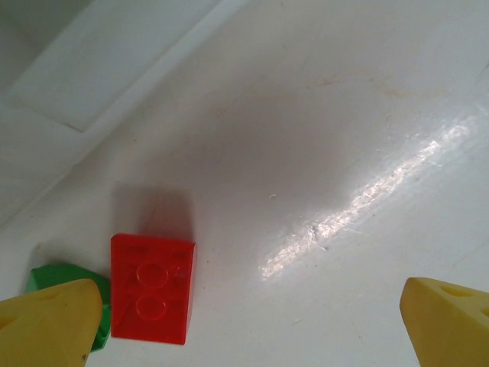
Operator: Looking at the image, is the green lego at column 48, row 277 situated on the gripper's left or right?
Robot: Left
Operator: How deep is the green lego at column 48, row 277 relative to the fingertips, in the gripper's pointing direction? Measure in centimeters. Roughly is fine.
Robot: 3 centimeters
Operator: fingertips to the red lego at column 150, row 289 under 7 centimeters? True or false?
Robot: True
